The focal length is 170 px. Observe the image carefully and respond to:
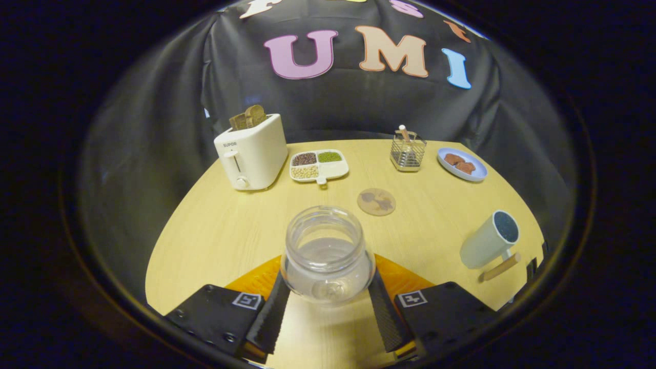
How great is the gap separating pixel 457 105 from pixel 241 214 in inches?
41.32

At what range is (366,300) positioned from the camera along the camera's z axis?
18.4cm

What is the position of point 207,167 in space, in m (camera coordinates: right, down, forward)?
(-0.589, -0.129, 0.626)

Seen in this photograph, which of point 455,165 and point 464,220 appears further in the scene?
point 455,165

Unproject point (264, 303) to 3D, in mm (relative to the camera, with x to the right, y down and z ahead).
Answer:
(-37, 71, 66)

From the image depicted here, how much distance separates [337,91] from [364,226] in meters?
0.592

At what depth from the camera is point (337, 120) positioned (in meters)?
0.656

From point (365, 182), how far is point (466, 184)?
1.090 feet

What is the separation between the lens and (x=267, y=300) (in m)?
0.072

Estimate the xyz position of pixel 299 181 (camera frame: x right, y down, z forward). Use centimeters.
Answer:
(-8.1, -2.8, 40.3)

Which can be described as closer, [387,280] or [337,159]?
[387,280]

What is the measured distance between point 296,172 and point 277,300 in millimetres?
378

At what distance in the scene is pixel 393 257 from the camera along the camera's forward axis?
9.53 inches

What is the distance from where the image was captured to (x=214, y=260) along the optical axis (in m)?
0.229

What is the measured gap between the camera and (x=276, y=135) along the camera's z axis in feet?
1.280

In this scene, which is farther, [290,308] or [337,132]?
[337,132]

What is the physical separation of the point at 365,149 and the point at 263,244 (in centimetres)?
45.3

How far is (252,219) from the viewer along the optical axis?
0.315 metres

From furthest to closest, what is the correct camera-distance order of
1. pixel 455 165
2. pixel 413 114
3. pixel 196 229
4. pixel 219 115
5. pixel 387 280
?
pixel 413 114
pixel 219 115
pixel 455 165
pixel 196 229
pixel 387 280

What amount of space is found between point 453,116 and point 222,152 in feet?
3.262

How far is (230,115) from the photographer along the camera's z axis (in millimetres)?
552

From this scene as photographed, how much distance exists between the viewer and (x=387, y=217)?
12.31 inches

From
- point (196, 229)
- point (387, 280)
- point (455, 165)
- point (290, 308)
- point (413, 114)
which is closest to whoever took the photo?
point (387, 280)
